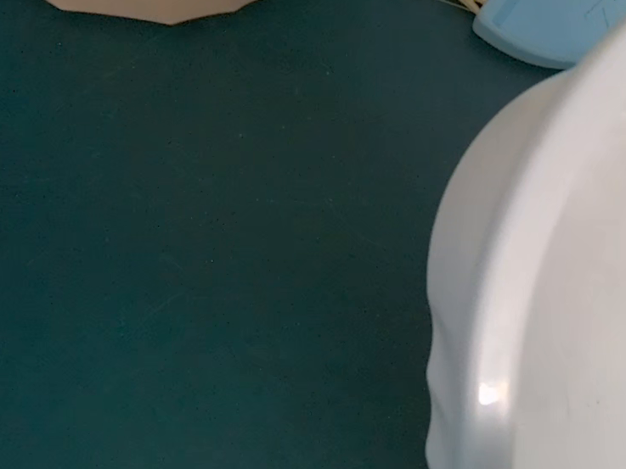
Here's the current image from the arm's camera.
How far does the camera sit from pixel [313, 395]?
0.208 meters
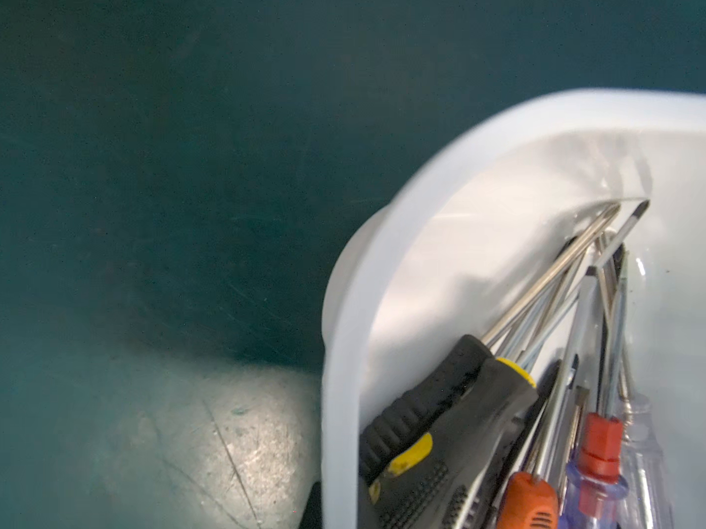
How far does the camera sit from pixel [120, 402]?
0.107 meters
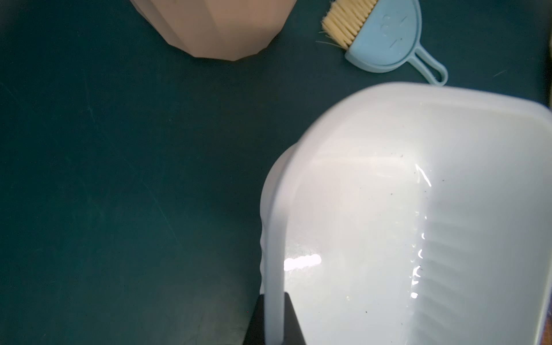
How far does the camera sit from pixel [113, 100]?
0.166 meters
